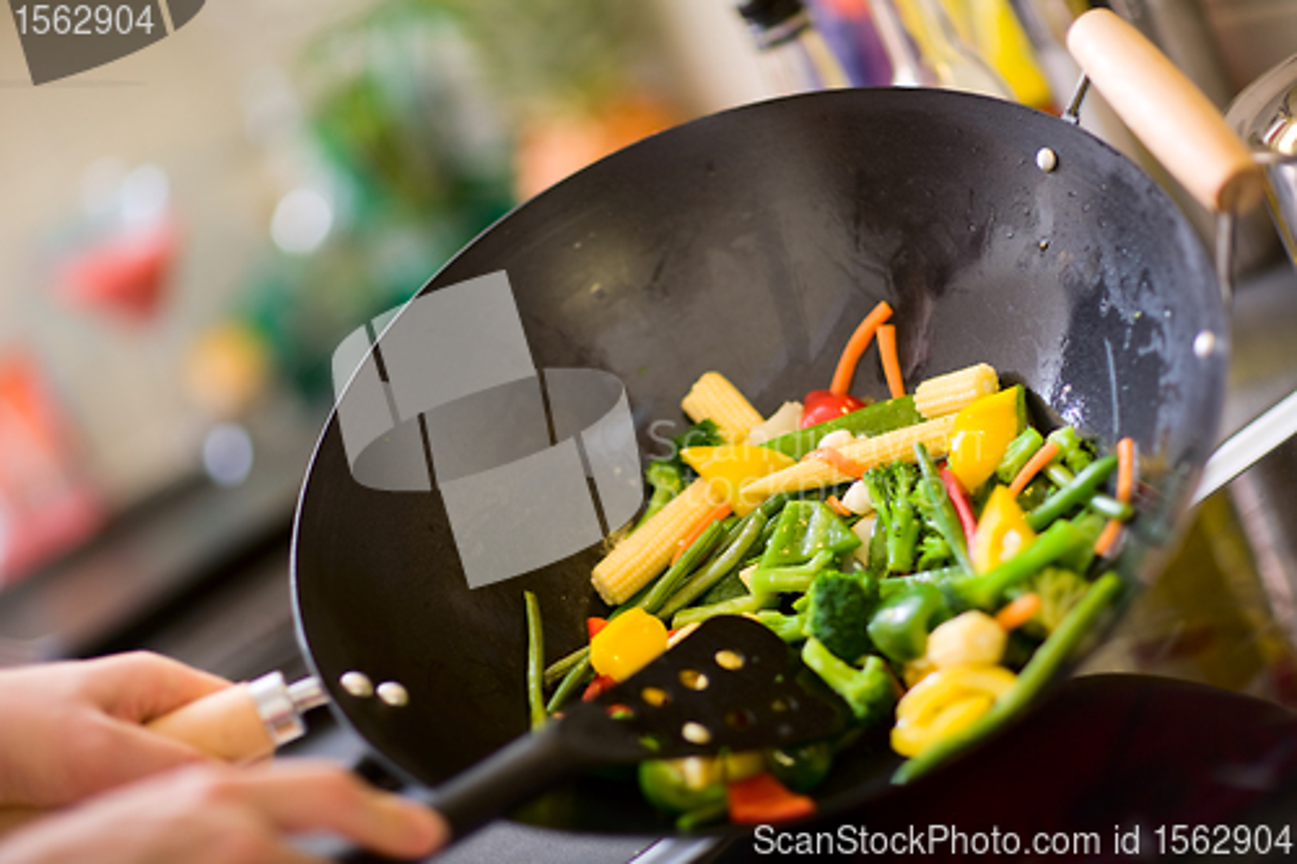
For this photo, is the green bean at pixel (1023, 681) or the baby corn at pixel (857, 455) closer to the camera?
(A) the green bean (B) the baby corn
A

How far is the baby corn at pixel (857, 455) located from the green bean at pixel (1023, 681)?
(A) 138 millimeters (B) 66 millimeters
A

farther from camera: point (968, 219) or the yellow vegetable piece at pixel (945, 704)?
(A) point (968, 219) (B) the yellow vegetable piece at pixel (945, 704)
A

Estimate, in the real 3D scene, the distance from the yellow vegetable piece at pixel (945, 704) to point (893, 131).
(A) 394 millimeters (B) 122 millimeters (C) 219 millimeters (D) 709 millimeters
C

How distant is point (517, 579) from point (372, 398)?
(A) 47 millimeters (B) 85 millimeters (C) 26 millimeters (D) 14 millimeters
B

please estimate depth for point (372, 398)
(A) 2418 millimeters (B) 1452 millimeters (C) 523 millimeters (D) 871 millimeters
C

